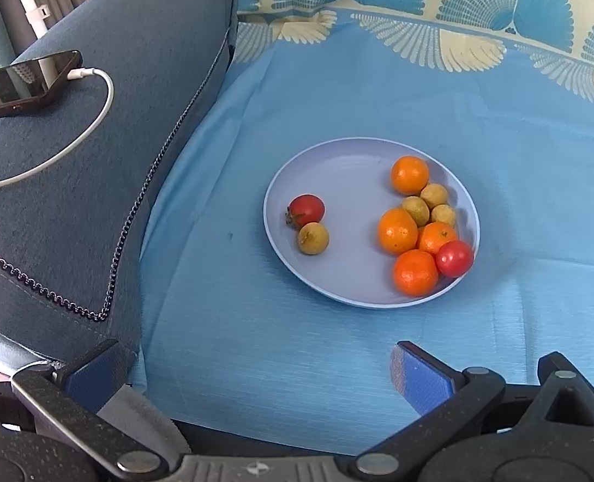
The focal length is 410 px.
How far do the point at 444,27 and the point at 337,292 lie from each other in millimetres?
525

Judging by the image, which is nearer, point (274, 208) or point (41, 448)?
point (41, 448)

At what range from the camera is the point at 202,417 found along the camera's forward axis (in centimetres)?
28.0

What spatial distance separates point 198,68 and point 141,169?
0.183 meters

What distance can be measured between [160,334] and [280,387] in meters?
0.108

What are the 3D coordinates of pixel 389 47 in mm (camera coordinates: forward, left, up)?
(554, -144, 292)

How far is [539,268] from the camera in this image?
338mm

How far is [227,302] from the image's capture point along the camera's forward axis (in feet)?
1.088

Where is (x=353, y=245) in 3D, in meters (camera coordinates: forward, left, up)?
(0.355, -0.050, -0.004)

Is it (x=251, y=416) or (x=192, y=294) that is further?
(x=192, y=294)

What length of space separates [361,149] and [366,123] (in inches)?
2.77

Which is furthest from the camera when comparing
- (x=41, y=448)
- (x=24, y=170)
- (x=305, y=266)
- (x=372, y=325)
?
(x=305, y=266)

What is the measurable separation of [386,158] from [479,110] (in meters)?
0.184

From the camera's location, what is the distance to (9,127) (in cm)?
24.6

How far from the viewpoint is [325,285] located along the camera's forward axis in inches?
13.07

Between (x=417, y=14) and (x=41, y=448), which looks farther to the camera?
(x=417, y=14)

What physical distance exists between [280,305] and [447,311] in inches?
5.52

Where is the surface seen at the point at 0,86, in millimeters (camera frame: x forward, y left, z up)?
(264, 254, 138)

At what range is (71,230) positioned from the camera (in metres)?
0.259

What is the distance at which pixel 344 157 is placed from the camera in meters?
0.410

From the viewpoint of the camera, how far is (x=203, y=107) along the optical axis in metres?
0.486

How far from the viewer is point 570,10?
51.6 cm

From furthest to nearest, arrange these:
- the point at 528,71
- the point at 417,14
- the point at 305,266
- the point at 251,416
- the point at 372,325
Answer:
the point at 417,14 → the point at 528,71 → the point at 305,266 → the point at 372,325 → the point at 251,416
